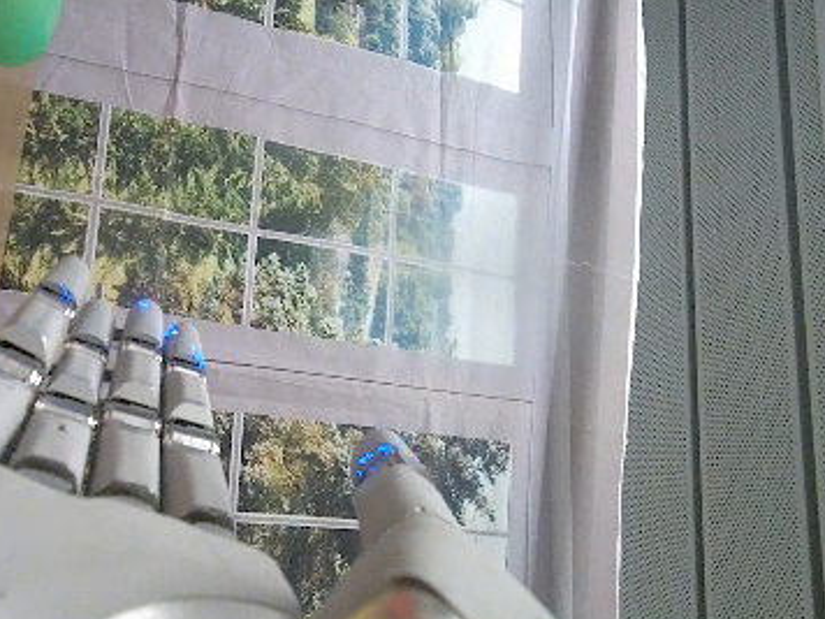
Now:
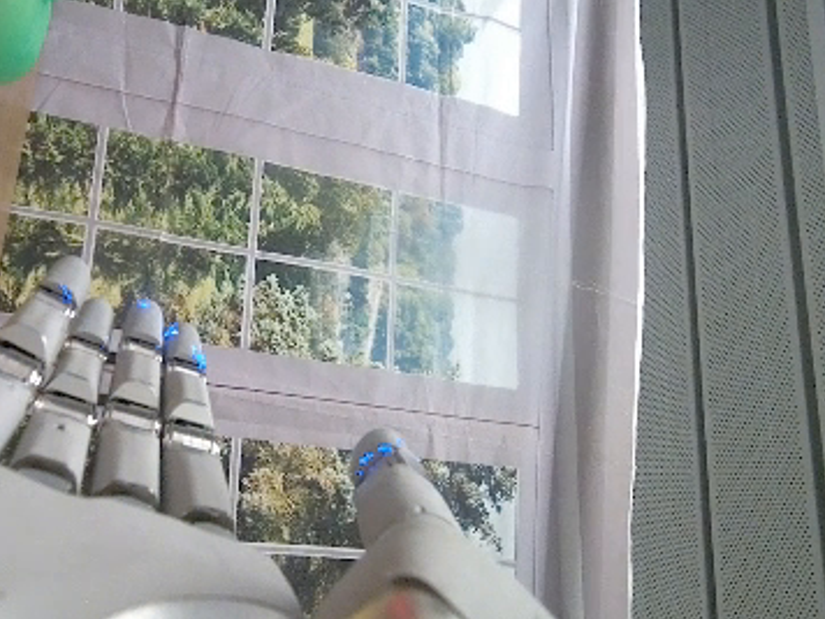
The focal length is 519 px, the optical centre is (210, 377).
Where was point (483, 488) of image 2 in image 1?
[477, 461]
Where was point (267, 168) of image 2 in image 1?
[269, 146]
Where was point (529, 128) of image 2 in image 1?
[529, 105]
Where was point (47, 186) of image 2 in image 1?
[51, 165]
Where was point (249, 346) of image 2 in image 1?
[250, 323]
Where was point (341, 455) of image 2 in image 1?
[340, 430]
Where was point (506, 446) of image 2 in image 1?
[501, 421]
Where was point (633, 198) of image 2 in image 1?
[631, 176]
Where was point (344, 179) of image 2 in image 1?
[345, 158]
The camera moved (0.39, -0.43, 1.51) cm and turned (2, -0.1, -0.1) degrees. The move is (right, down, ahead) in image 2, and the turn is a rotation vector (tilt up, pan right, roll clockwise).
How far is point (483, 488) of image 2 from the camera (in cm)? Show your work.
In image 1: (477, 461)
Lens distortion: small, but non-square pixels can throw off triangulation
Depth: about 69.2 cm
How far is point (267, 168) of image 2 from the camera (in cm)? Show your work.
In image 1: (269, 146)
Lens distortion: small, but non-square pixels can throw off triangulation
Depth: about 67.0 cm
